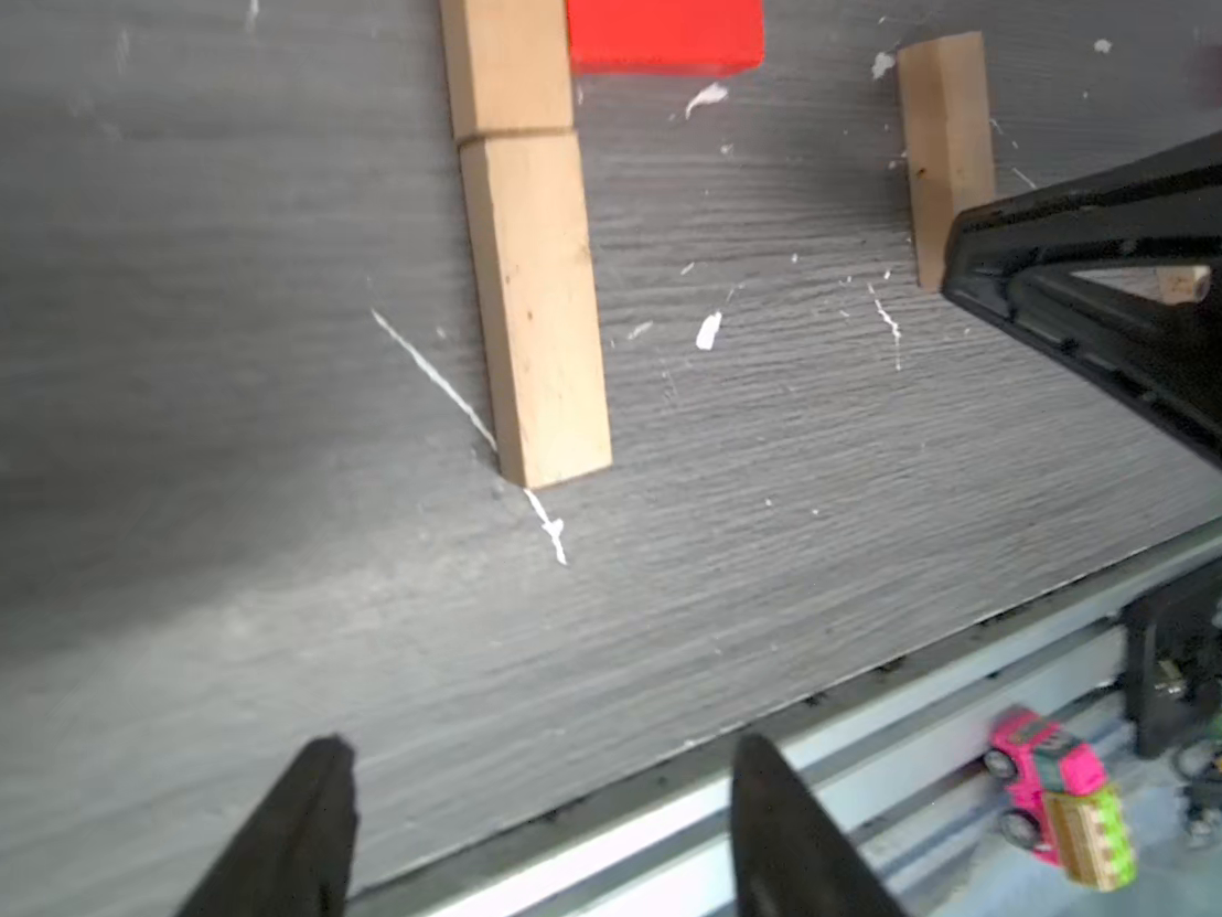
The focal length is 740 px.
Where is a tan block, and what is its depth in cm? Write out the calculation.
Position in the image: (522, 177)
Endpoints: (482, 316), (595, 303)
Apparent span = √((595 - 482)² + (316 - 303)²) = 114 px
True span ≈ 2.7 cm
Distance from the camera = focal length · true span / apparent span = 740 · 2.7 / 114 = 17.5 cm
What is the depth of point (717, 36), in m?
0.188
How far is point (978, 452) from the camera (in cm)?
27.6
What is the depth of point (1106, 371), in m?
0.169
